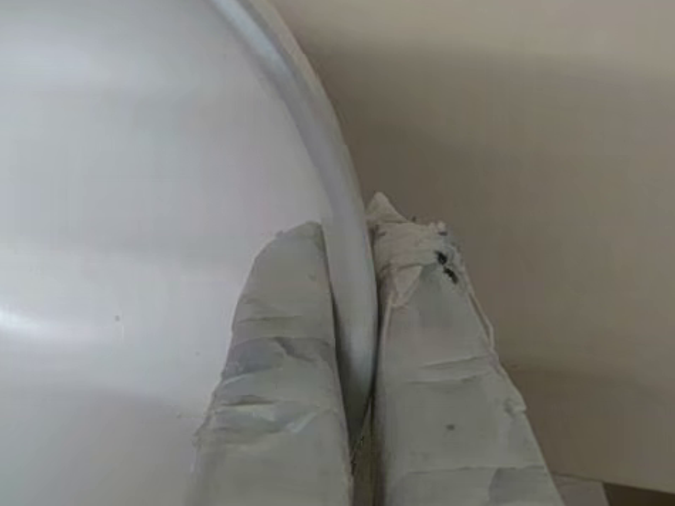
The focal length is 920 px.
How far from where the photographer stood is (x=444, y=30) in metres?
0.183

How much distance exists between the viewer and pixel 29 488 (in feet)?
0.519

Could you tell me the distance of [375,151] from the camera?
0.191 metres

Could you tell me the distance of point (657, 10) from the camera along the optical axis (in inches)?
7.02

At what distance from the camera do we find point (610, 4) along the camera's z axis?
0.586 feet

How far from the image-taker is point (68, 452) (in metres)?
0.162

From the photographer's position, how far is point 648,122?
0.606 ft

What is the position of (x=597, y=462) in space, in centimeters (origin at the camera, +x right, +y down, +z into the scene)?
(5.8, 4.7, 20.9)

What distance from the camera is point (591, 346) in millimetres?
200

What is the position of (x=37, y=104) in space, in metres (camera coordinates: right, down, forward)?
(-0.052, -0.026, 0.157)

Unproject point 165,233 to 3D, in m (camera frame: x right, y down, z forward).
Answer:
(-0.031, -0.003, 0.163)

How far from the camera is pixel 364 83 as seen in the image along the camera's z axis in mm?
187

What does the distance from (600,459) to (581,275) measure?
44 millimetres
